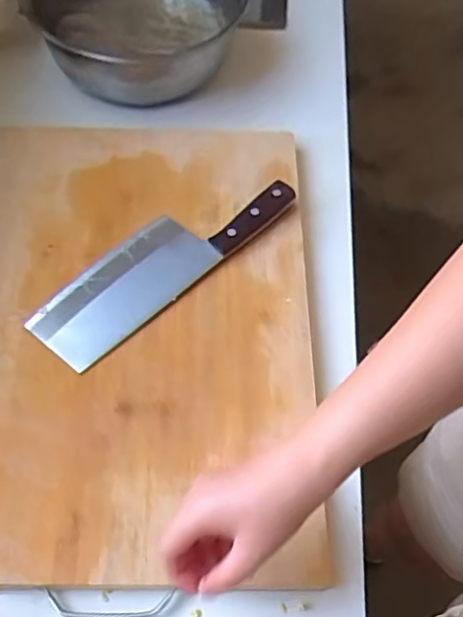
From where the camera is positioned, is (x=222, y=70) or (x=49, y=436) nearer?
(x=49, y=436)

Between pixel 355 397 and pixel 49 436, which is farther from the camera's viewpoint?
pixel 49 436

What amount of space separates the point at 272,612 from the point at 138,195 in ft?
1.564

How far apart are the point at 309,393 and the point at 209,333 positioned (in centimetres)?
11.9

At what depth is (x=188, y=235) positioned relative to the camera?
66.4 centimetres

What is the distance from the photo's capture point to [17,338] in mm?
567

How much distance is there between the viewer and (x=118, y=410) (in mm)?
530

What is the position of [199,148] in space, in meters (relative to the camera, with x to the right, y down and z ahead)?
(-0.038, -0.174, 0.734)

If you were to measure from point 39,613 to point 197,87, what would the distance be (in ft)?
2.154

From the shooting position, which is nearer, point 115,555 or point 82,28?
point 115,555

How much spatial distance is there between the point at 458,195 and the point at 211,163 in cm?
142.2

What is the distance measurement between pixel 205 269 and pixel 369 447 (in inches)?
12.97

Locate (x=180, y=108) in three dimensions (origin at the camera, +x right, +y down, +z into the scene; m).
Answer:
(-0.068, -0.244, 0.828)

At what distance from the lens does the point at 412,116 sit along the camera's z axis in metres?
1.977

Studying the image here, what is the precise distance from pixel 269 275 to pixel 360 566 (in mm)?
314

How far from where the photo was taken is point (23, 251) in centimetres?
64.4

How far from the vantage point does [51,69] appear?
888 millimetres

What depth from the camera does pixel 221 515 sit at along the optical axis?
1.142ft

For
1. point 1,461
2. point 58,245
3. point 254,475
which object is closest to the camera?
point 254,475

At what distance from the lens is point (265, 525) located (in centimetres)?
34.6

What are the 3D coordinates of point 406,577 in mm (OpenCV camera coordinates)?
(225, 341, 678)

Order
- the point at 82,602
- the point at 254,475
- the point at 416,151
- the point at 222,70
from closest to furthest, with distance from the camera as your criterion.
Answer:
1. the point at 254,475
2. the point at 82,602
3. the point at 222,70
4. the point at 416,151

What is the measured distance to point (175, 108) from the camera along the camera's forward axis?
32.58 inches
